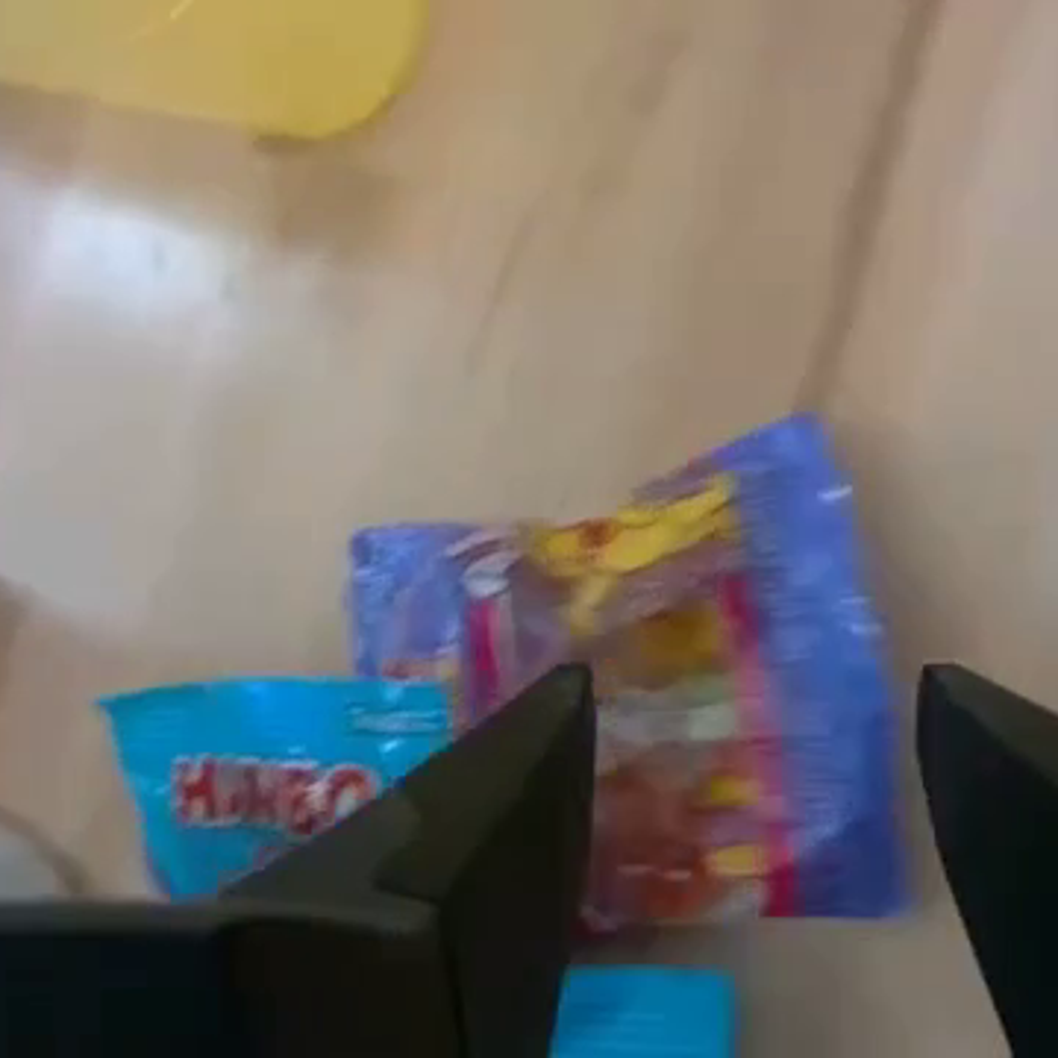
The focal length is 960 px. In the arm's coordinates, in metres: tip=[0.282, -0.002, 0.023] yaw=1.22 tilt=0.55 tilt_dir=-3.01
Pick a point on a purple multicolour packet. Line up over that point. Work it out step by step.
Purple multicolour packet: at (665, 662)
Spot straight below the gripper: (793, 698)
Gap right in the image ≈ -0.018 m
Gap up in the image ≈ 0.005 m
Image right, in the arm's axes = (cos(yaw), sin(yaw)) = (cos(1.22), sin(1.22)) = (0.344, 0.939)
Image up, in the arm's axes = (-sin(yaw), cos(yaw)) = (-0.939, 0.344)
Move = gap right × image right + gap up × image up = -0.018 × (0.344, 0.939) + 0.005 × (-0.939, 0.344) = (-0.011, -0.015) m
Goal = tip + move = (0.282, -0.002) + (-0.011, -0.015) = (0.271, -0.017) m
Length of the move = √((-0.011)² + (-0.015)²) = 0.019 m
Lined up before the move (within 0.02 m)? 0.019 < 0.02, so yes
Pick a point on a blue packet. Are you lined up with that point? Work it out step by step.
Blue packet: at (254, 794)
Spot straight below the gripper: (793, 698)
Gap right in the image ≈ -0.085 m
Gap up in the image ≈ -0.015 m
Image right, in the arm's axes = (cos(yaw), sin(yaw)) = (cos(1.22), sin(1.22)) = (0.344, 0.939)
Image up, in the arm's axes = (-sin(yaw), cos(yaw)) = (-0.939, 0.344)
Move = gap right × image right + gap up × image up = -0.085 × (0.344, 0.939) + (-0.015) × (-0.939, 0.344) = (-0.015, -0.085) m
Goal = tip + move = (0.282, -0.002) + (-0.015, -0.085) = (0.267, -0.087) m
Length of the move = √((-0.015)² + (-0.085)²) = 0.086 m
Lined up (within 0.02 m)? 0.086 ≥ 0.02, so no
